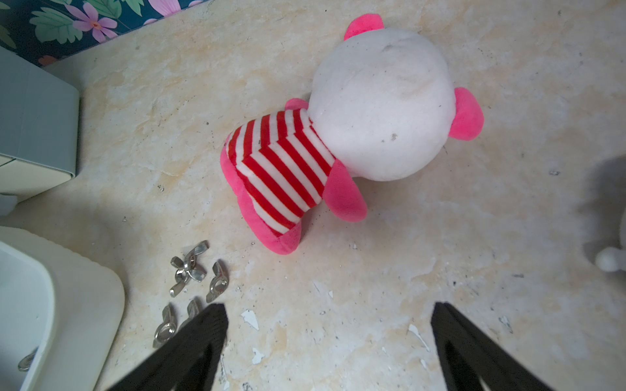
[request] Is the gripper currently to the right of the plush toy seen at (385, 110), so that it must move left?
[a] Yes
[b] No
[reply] b
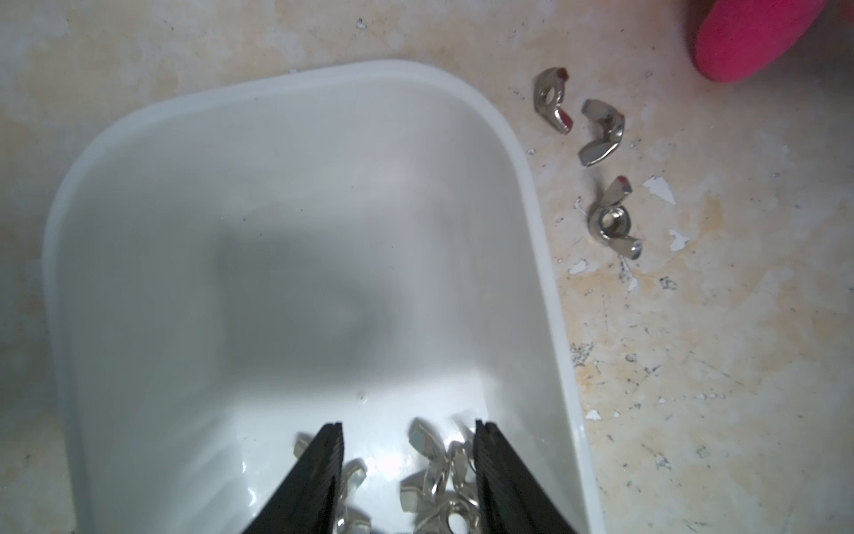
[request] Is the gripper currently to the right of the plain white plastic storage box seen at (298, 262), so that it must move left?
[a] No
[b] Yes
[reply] b
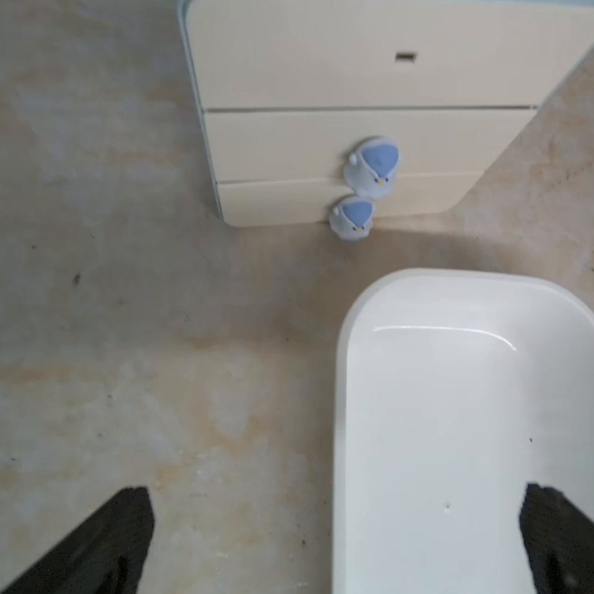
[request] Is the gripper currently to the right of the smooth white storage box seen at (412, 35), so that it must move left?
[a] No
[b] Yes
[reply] a
